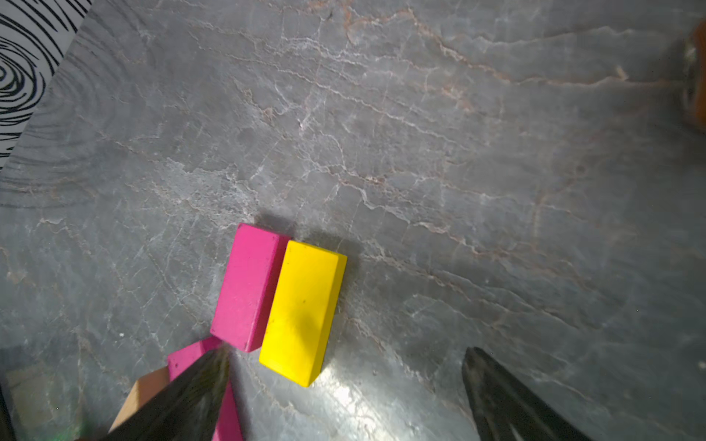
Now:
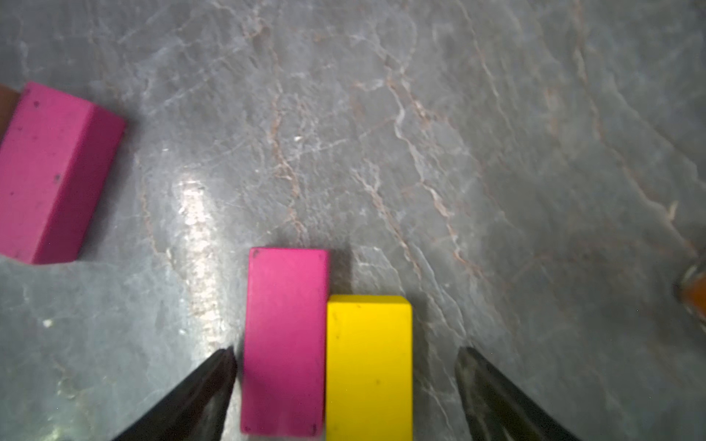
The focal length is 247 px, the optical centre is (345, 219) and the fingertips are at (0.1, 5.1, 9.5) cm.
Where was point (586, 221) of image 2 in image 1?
[554, 143]
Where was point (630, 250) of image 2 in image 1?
[615, 131]
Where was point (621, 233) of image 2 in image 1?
[593, 126]
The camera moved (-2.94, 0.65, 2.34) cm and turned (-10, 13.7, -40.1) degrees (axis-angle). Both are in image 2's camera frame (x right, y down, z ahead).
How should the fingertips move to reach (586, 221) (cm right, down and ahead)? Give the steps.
Same point in image 1: (554, 143)
Lens distortion: small
Without the rotation = (554, 143) rotated by (10, -13.7, 40.1) degrees = (487, 230)
Disparity in x = 487 − 586 = -99 px
Pixels from centre = 487 − 345 = 142 px
Depth = (focal length × move right − pixels from centre × move ahead) ÷ disparity = (247 × (-2.94) − 142 × 2.34) ÷ (-99) = (-726.18 − 332.28) ÷ (-99) = -1058.46 ÷ (-99) = 10.7 cm
Right of the camera = (x − centre x) × depth ÷ focal length = (586 − 345) × 10.7 ÷ 247 = 10.4 cm
Down from the camera = (y − centre y) × depth ÷ focal length = (221 − 219) × 10.7 ÷ 247 = 0.1 cm
Offset = (right, down, depth) − fingertips = (10.4, 0.1, 10.7) − (0.1, 5.1, 9.5) = (10.3, -5.0, 1.2) cm
Between the fingers? no
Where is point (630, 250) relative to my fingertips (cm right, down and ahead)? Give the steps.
Same point in image 1: (615, 131)
Lens distortion: small
Without the rotation = (615, 131) rotated by (10, -13.7, 40.1) degrees = (522, 252)
Disparity in x = 522 − 630 = -108 px
Pixels from centre = 522 − 345 = 177 px
Depth = (focal length × move right − pixels from centre × move ahead) ÷ disparity = (247 × (-2.94) − 177 × 2.34) ÷ (-108) = (-726.18 − 414.18) ÷ (-108) = -1140.36 ÷ (-108) = 10.6 cm
Right of the camera = (x − centre x) × depth ÷ focal length = (630 − 345) × 10.6 ÷ 247 = 12.2 cm
Down from the camera = (y − centre y) × depth ÷ focal length = (250 − 219) × 10.6 ÷ 247 = 1.3 cm
Offset = (right, down, depth) − fingertips = (12.2, 1.3, 10.6) − (0.1, 5.1, 9.5) = (12.1, -3.8, 1.1) cm
Between the fingers? no
